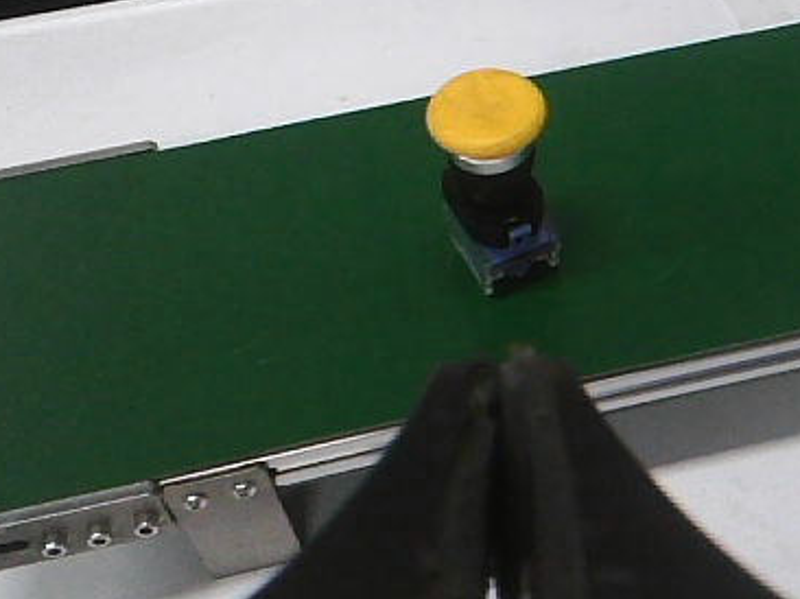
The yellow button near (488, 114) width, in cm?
3.7 centimetres

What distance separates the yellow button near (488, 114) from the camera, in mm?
323 millimetres

